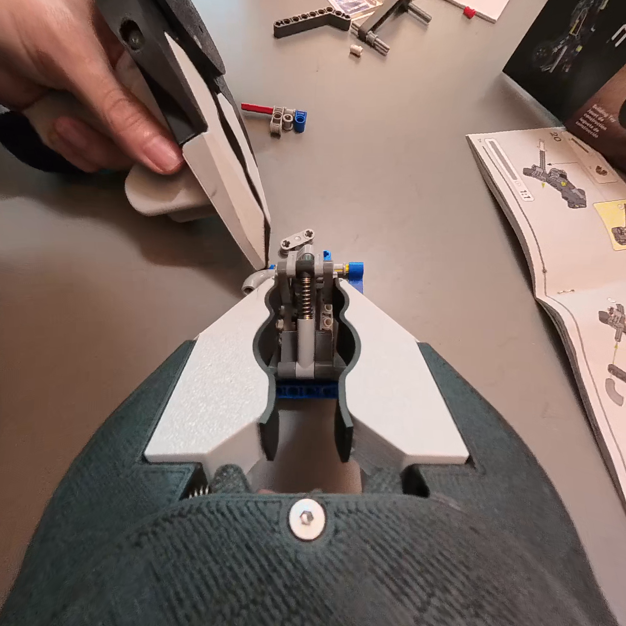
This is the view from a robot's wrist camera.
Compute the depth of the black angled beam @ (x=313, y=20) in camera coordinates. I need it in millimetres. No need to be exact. about 245 millimetres
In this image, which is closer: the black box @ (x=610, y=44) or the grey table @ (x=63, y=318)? the grey table
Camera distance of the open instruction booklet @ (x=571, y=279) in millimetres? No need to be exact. about 205 millimetres
